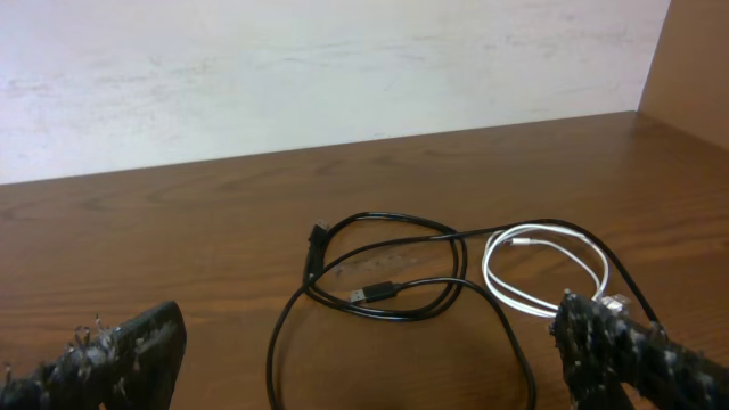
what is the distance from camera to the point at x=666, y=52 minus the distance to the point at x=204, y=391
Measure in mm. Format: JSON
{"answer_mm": 313}
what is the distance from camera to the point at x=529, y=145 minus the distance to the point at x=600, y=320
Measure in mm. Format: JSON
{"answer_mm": 479}
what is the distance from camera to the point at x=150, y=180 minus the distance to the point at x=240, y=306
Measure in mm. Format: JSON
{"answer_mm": 232}
